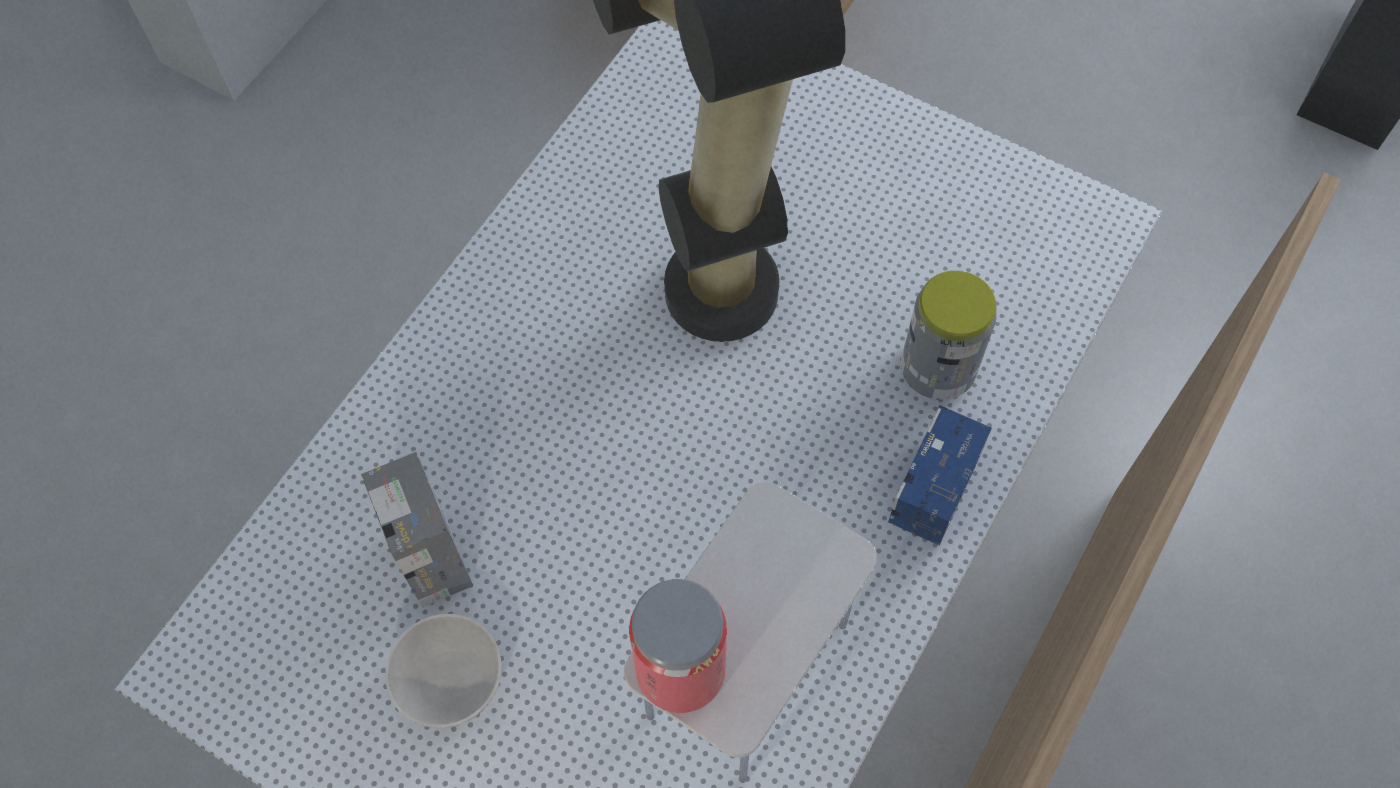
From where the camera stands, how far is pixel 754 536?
1.371 meters

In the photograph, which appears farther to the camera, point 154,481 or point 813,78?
point 154,481

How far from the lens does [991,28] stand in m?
2.871

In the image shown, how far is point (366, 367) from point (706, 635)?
1507mm

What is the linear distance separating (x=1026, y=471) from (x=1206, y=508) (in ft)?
0.997

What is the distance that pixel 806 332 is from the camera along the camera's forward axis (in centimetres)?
169.7

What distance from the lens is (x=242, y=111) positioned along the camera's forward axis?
2793mm

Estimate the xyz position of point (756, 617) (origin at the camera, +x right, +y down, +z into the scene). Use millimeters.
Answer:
(53, 209, 1335)

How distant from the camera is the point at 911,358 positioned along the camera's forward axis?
1613mm

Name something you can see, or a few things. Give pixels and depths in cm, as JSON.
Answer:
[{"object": "jar", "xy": [948, 334], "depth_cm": 152.2}]

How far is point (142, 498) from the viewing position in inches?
95.58

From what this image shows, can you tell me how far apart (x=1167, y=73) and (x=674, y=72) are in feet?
4.464

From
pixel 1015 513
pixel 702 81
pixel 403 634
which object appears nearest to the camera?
pixel 702 81

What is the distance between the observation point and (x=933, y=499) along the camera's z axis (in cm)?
152.3

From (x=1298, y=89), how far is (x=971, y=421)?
1638 mm

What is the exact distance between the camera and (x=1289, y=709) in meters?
2.252

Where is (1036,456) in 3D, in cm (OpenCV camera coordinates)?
(57.8, 10.7, 245.0)

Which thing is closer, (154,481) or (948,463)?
(948,463)
